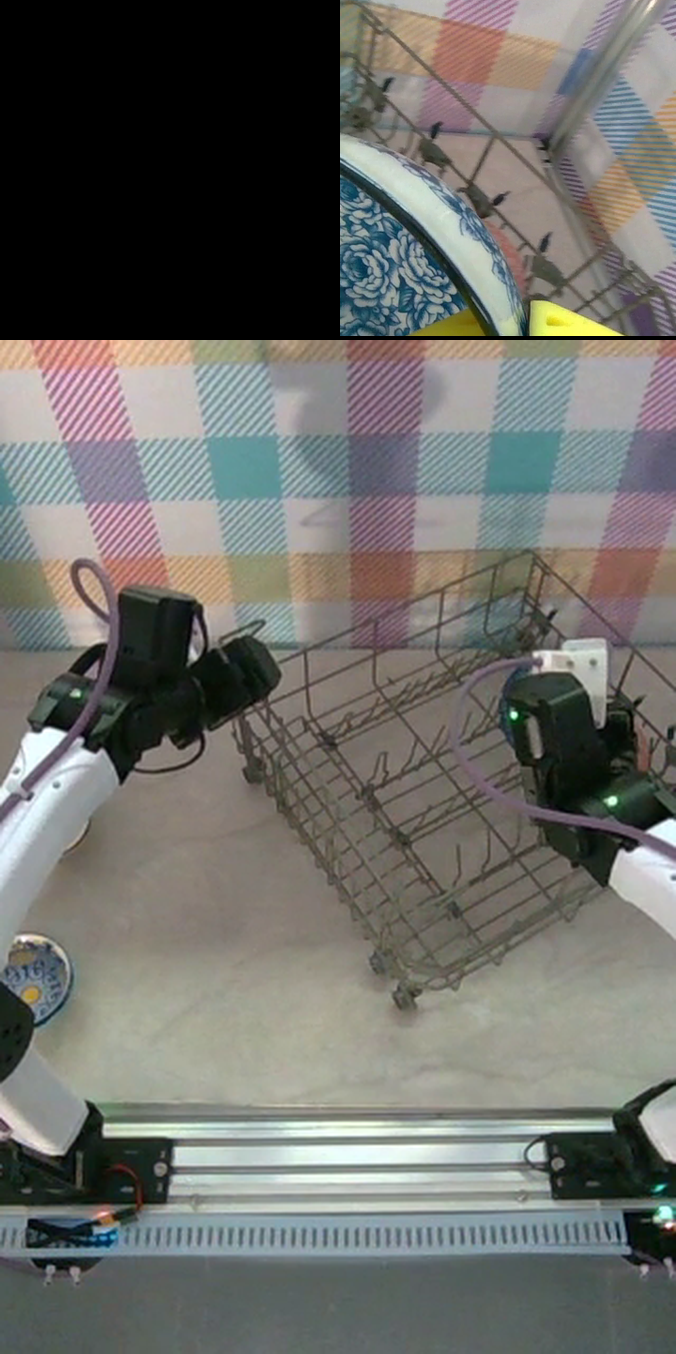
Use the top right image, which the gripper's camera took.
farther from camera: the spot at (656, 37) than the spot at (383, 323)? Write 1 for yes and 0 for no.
1
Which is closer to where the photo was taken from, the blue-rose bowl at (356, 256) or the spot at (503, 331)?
spot at (503, 331)
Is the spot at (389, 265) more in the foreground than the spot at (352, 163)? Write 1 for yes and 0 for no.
0
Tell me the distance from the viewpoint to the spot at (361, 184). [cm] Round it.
6
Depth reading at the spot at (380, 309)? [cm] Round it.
13
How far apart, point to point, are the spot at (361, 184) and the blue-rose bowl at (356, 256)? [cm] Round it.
7
